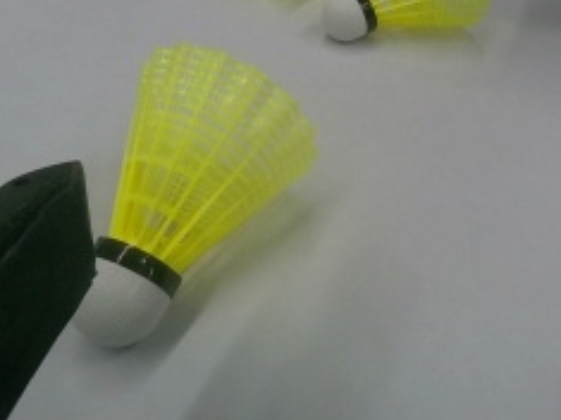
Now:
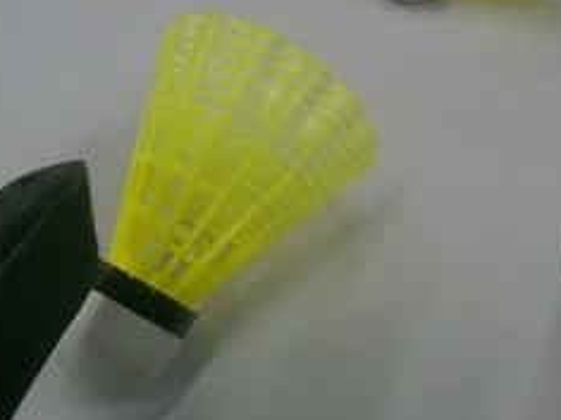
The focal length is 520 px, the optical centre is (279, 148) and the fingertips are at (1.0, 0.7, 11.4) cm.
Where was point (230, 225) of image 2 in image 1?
[202, 203]
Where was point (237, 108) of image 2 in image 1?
[203, 112]
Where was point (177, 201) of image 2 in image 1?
[160, 186]
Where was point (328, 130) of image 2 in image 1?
[273, 125]
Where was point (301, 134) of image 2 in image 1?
[253, 129]
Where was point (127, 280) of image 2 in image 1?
[125, 248]
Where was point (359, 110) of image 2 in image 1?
[296, 110]
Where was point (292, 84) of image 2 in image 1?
[243, 92]
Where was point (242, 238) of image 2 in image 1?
[213, 213]
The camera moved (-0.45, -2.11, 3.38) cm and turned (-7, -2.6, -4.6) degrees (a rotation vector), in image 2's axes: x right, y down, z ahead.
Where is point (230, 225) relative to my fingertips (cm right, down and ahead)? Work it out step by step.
In image 1: (202, 203)
Lens distortion: small
Corrected for the turn = (202, 203) rotated by (7, 2.6, 4.6) degrees = (225, 134)
Disparity in y = 134 - 225 = -91 px
Pixels from centre = 134 - 148 = -14 px
Depth = (focal length · move down - pixels from centre · move ahead) / disparity = (520 · (-2.11) - (-14) · 3.38) / (-91) = (-1097.2 - (-47.32)) / (-91) = -1049.88 / (-91) = 11.5 cm
Right of the camera = (x - centre x) · depth / focal length = (230 - 279) · 11.5 / 520 = -1.1 cm
Down from the camera = (y - centre y) · depth / focal length = (225 - 148) · 11.5 / 520 = 1.7 cm
From the fingertips = (right, down, depth) - fingertips = (-1.1, 1.7, 11.5) - (1.0, 0.7, 11.4) = (-2.1, 1.0, 0.1) cm
Would the fingertips close on that exact spot? maybe
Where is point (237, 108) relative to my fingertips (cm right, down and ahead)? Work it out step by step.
In image 1: (203, 112)
Lens distortion: small
Corrected for the turn = (203, 112) rotated by (7, 2.6, 4.6) degrees = (232, 43)
Disparity in y = 43 - 108 = -65 px
Pixels from centre = 43 - 148 = -105 px
Depth = (focal length · move down - pixels from centre · move ahead) / disparity = (520 · (-2.11) - (-105) · 3.38) / (-65) = (-1097.2 - (-354.9)) / (-65) = -742.3 / (-65) = 11.4 cm
Right of the camera = (x - centre x) · depth / focal length = (237 - 279) · 11.4 / 520 = -0.9 cm
Down from the camera = (y - centre y) · depth / focal length = (108 - 148) · 11.4 / 520 = -0.9 cm
From the fingertips = (right, down, depth) - fingertips = (-0.9, -0.9, 11.4) - (1.0, 0.7, 11.4) = (-1.9, -1.6, 0.0) cm
Would the fingertips close on that exact spot? maybe
